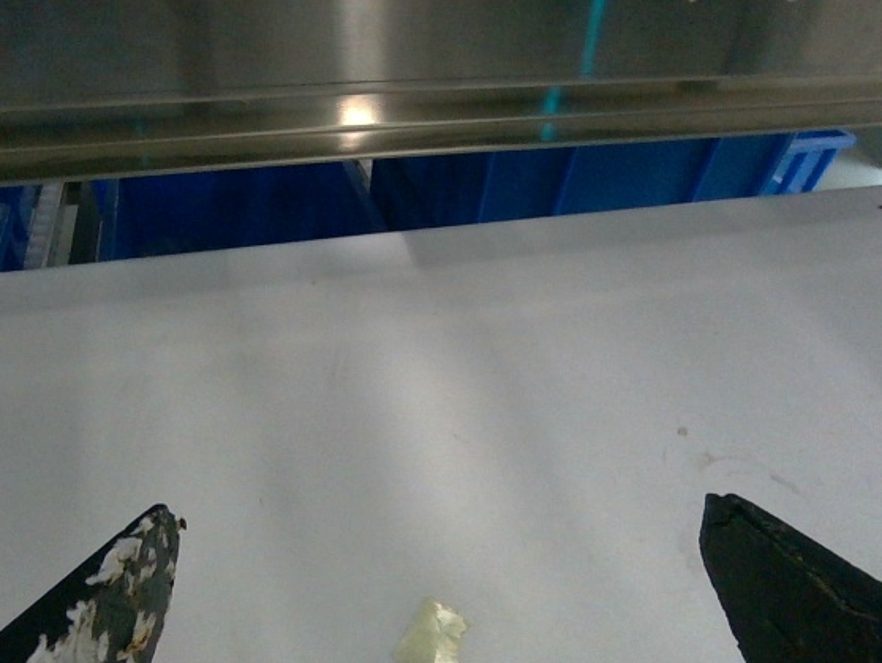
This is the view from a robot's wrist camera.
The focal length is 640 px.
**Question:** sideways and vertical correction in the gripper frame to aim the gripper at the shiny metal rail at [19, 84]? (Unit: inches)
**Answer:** You'd move 6.0 inches left and 1.7 inches up.

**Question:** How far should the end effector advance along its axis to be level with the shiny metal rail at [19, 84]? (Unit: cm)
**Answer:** About 19.8 centimeters.

